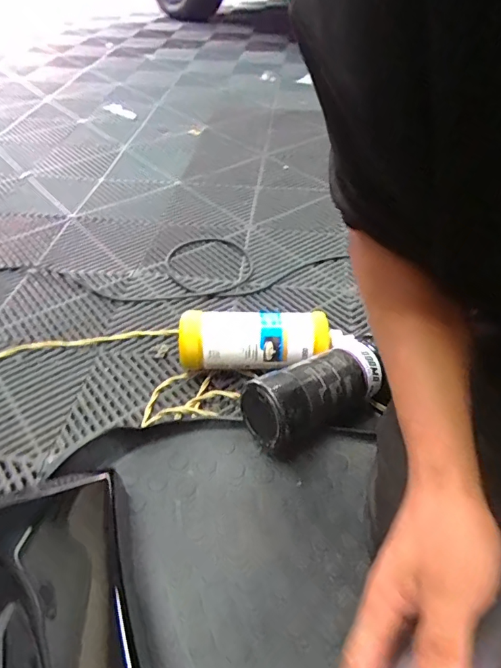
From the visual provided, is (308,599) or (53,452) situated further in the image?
(53,452)

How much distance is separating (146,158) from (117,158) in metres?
0.085

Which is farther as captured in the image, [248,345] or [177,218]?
[177,218]

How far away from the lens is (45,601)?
1.438ft

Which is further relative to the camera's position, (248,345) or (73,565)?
(248,345)

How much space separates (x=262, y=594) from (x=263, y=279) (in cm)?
55.0

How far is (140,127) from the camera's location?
4.681 feet

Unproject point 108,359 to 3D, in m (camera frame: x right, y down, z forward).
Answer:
(-0.221, 0.039, 0.736)

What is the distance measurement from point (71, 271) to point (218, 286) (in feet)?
0.916

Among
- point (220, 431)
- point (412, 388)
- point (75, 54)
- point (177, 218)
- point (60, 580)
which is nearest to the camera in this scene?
point (412, 388)

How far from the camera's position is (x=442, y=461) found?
0.292 meters

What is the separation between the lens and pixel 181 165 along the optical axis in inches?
48.50

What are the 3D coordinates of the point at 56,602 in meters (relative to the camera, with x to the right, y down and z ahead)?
(-0.180, 0.250, 0.439)

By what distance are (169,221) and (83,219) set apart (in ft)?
0.619

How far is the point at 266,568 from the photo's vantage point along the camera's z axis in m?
0.493

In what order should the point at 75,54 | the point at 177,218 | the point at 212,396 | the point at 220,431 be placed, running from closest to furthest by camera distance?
1. the point at 220,431
2. the point at 212,396
3. the point at 177,218
4. the point at 75,54

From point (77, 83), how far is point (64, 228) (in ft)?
3.495

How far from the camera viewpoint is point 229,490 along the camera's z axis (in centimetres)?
55.8

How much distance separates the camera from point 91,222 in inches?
40.19

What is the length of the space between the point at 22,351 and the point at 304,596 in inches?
21.12

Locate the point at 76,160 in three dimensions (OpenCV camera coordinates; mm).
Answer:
(-468, -468, 1273)

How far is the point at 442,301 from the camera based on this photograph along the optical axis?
36.0 cm

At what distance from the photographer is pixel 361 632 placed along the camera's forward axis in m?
0.270
